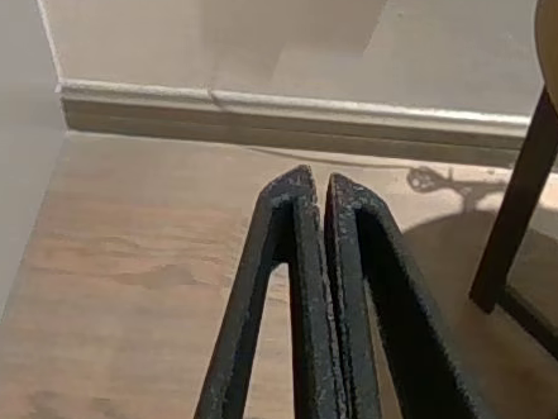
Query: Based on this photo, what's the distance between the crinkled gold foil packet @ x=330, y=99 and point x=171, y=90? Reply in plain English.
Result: This image doesn't seem to have a crinkled gold foil packet in it.
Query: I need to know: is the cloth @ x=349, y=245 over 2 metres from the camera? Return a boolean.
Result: I can't tell, because I don't see any cloth.
